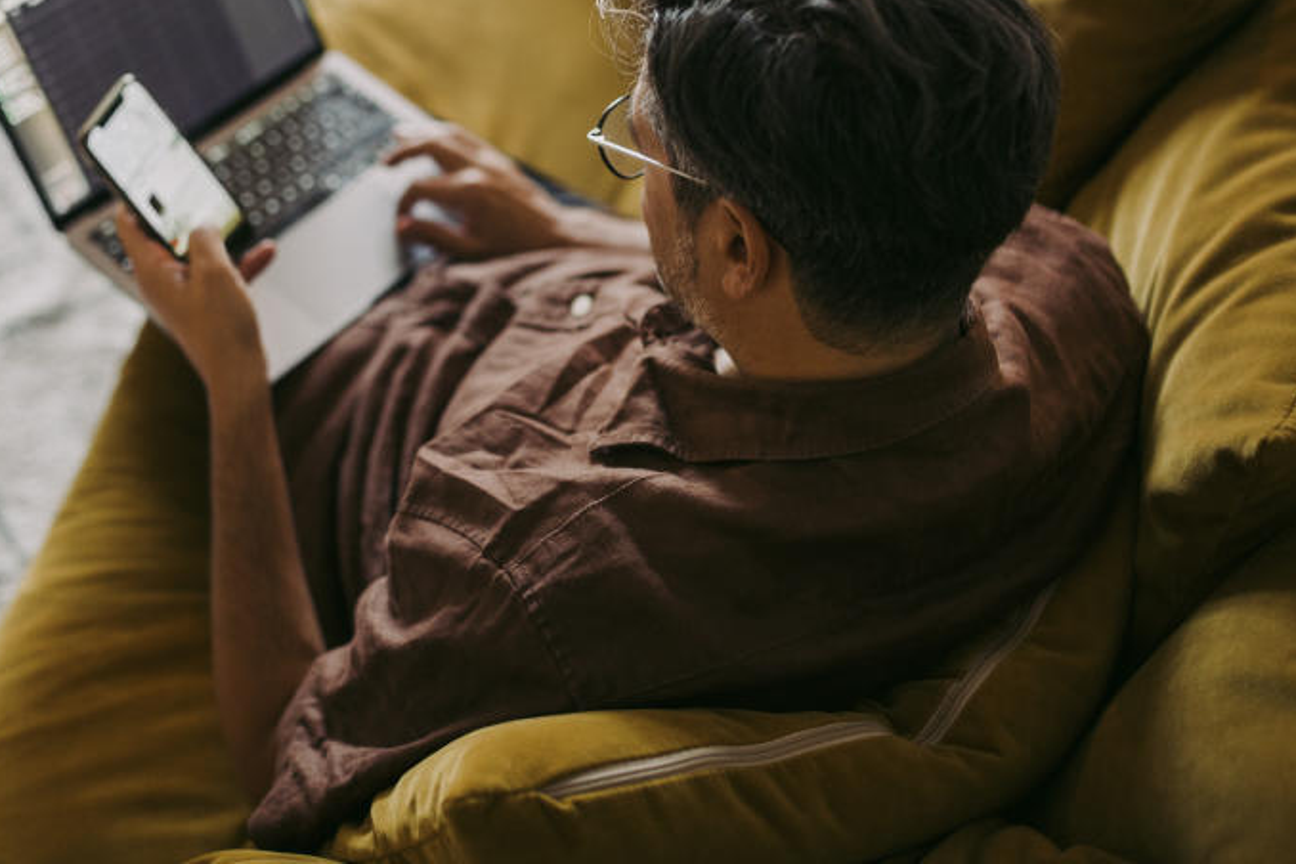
What's the real length of the laptop keyboard at [289, 157], longest dimension?
=> Around 0.23 m.
What's the real length of the smartphone at [159, 171], longest dimension?
=> Around 0.14 m.
Tell me how far into the scene the laptop at [209, 75] sits, measured from the camera.
=> Around 1.45 m.
I'm curious how wide the smartphone at [159, 171] is.
=> Around 0.06 m.
